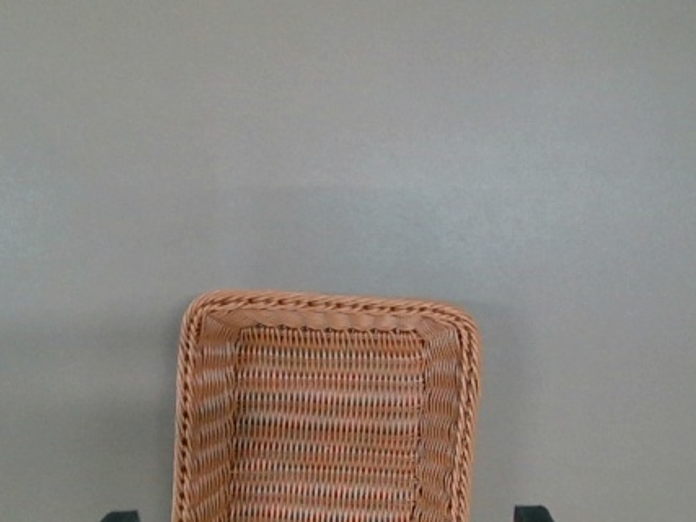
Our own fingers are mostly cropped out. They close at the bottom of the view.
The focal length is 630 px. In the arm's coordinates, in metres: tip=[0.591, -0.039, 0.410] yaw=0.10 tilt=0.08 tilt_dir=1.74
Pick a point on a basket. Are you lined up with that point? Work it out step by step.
Basket: pixel (328, 405)
Spot straight below the gripper: (357, 339)
Error right in the picture ≈ -0.027 m
Error up in the picture ≈ -0.059 m
Picture right, in the arm's axes = (cos(yaw), sin(yaw)) = (cos(0.10), sin(0.10)) = (0.995, 0.100)
Picture up, in the arm's axes = (-sin(yaw), cos(yaw)) = (-0.100, 0.995)
Move = error right × picture right + error up × picture up = -0.027 × (0.995, 0.100) + (-0.059) × (-0.100, 0.995) = (-0.021, -0.061) m
Target = tip + move = (0.591, -0.039) + (-0.021, -0.061) = (0.570, -0.100) m
Length of the move = √((-0.021)² + (-0.061)²) = 0.065 m
Lined up (within 0.02 m)? 0.065 ≥ 0.02, so no
